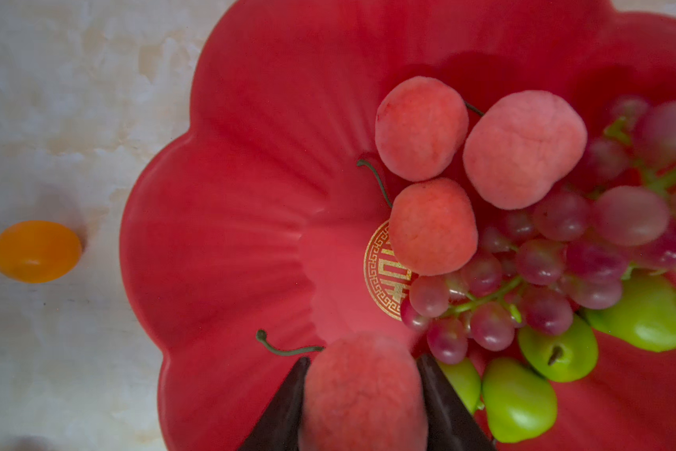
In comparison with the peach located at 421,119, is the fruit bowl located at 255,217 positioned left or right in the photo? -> left
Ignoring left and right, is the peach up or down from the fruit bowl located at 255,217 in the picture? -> up
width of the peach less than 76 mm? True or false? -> true
